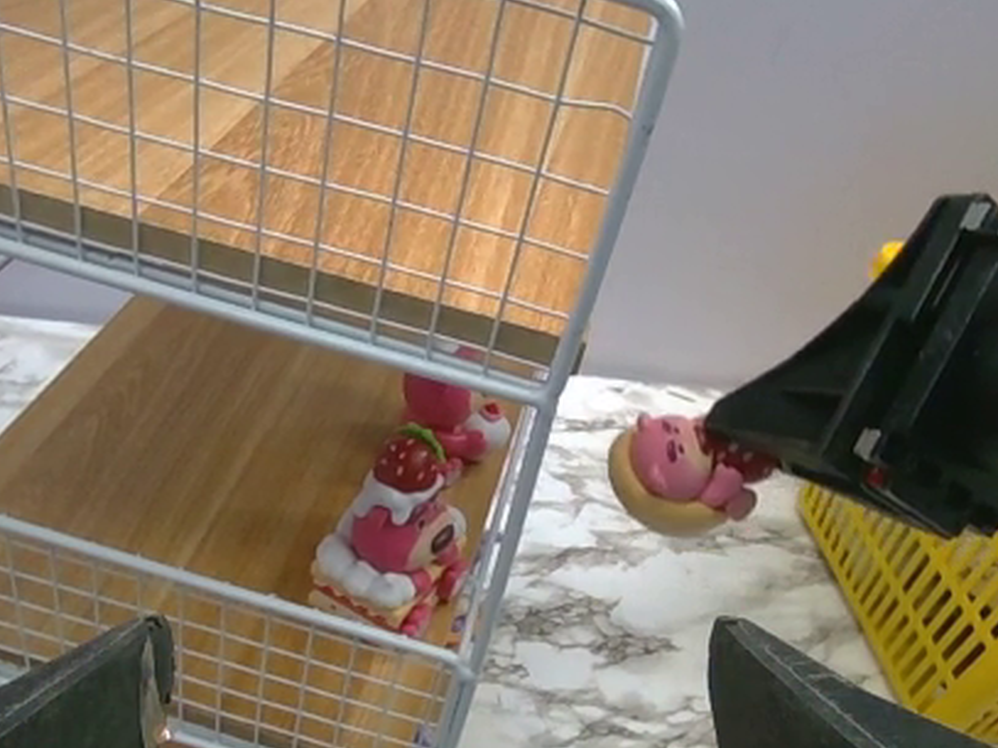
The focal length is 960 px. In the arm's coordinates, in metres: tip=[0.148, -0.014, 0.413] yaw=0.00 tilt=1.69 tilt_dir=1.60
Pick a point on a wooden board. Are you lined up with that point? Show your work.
Wooden board: at (91, 158)
Where the gripper would land, going straight down: below the picture
Gap right in the picture ≈ -0.082 m
Gap up in the picture ≈ 0.110 m
Picture right, in the arm's axes = (cos(yaw), sin(yaw)) = (cos(0.00), sin(0.00)) = (1.000, 0.000)
Picture up, in the arm's axes = (-sin(yaw), cos(yaw)) = (0.000, 1.000)
Move = gap right · picture right + gap up · picture up = -0.082 · (1.000, 0.000) + 0.110 · (0.000, 1.000) = (-0.082, 0.110) m
Goal = tip + move = (0.148, -0.014) + (-0.082, 0.110) = (0.066, 0.096) m
Length of the move = √((-0.082)² + 0.110²) = 0.137 m
Lined up (within 0.02 m)? 0.137 ≥ 0.02, so no
